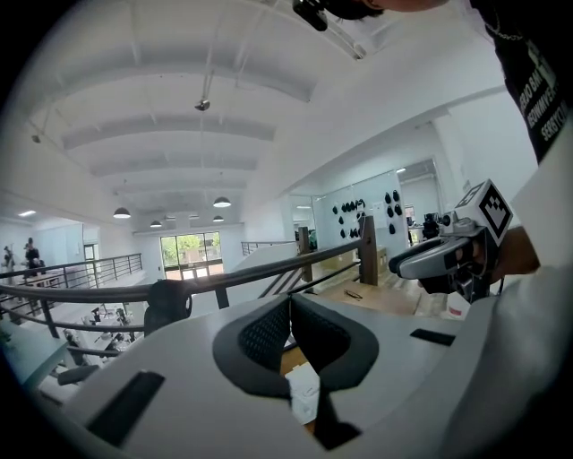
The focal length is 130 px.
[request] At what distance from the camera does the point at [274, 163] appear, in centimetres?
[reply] 277.7 centimetres.
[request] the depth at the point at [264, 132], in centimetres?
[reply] 235.8 centimetres.
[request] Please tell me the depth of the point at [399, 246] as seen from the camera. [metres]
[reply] 2.068 metres.
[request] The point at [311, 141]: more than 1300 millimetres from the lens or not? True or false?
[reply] True.
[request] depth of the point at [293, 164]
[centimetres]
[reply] 232.8 centimetres.
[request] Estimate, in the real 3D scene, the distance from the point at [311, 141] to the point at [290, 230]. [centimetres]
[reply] 188.5 centimetres.
